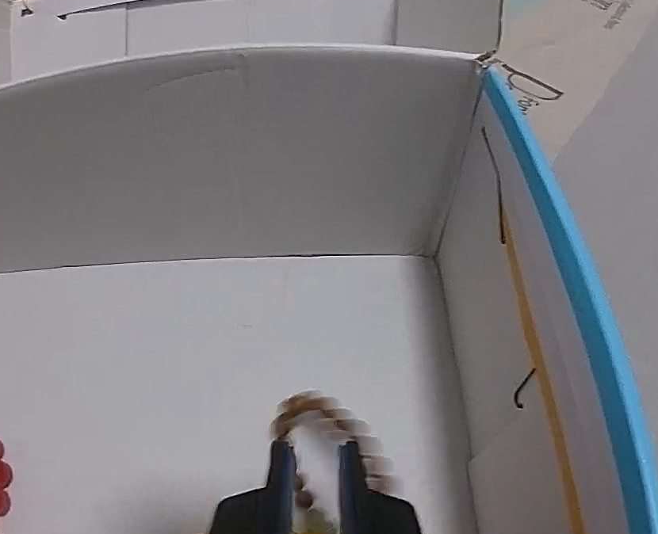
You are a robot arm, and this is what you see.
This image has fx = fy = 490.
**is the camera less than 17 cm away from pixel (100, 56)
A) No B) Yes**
A) No

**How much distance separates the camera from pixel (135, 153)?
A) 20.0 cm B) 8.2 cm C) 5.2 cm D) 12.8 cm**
A) 20.0 cm

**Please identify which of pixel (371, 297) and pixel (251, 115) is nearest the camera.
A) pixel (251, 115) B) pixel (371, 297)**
A) pixel (251, 115)

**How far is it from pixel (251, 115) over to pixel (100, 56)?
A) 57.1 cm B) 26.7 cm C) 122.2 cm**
B) 26.7 cm

